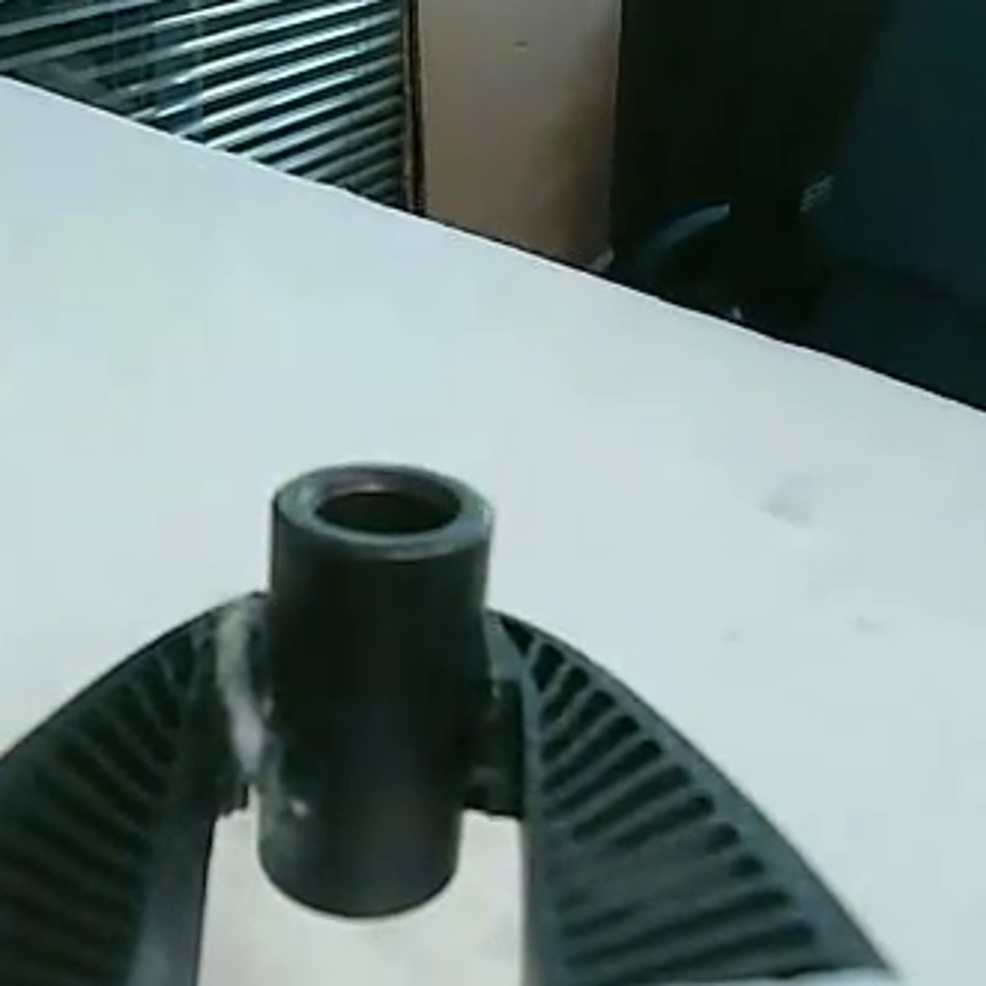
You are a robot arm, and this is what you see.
### From the image, estimate how long the black sleeve at (x=380, y=700) really is.
4.2 cm

### Do you know how wide the black sleeve at (x=380, y=700) is?
2.4 cm

### How far does the black sleeve at (x=380, y=700) lie from the point of view of this shot?
11.7 cm

